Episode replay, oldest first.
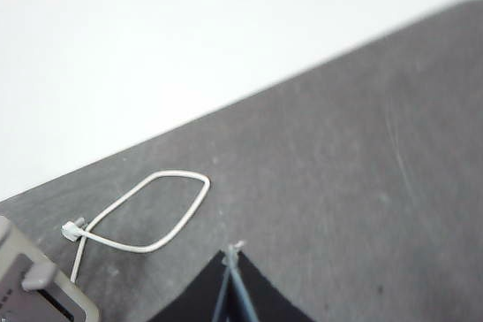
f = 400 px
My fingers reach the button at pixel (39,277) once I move 18.2cm to the left, 14.5cm down and 19.8cm forward.
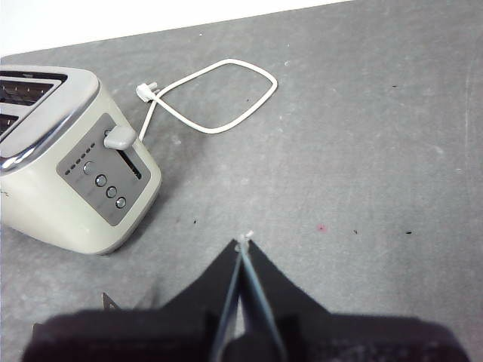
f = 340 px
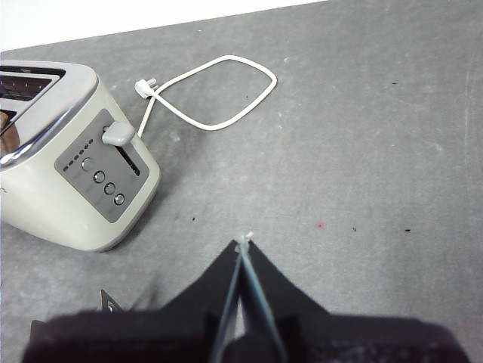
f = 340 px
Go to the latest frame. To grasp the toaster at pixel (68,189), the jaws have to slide left.
